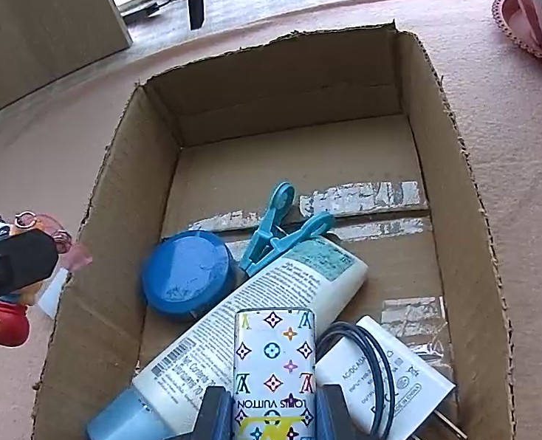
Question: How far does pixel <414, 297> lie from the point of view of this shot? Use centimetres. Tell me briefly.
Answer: 20.4 cm or so.

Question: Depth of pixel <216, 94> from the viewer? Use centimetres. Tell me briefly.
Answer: 28.1 cm, roughly.

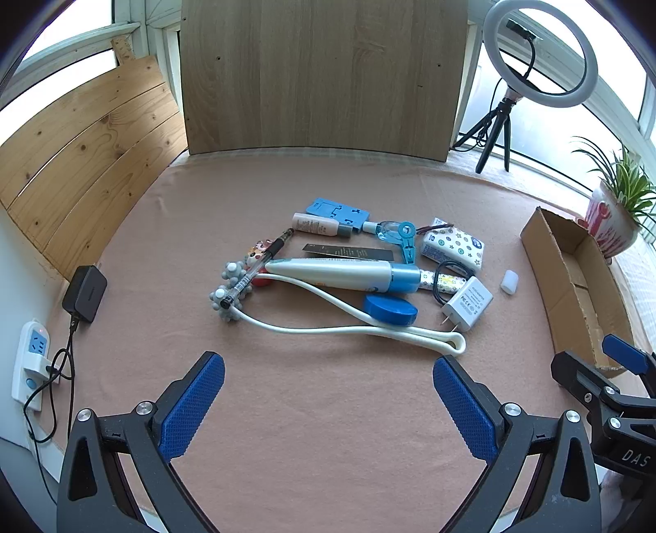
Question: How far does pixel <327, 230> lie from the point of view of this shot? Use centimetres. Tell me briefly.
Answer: 29.0 cm or so.

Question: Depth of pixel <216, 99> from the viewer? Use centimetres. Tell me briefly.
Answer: 36.2 cm, roughly.

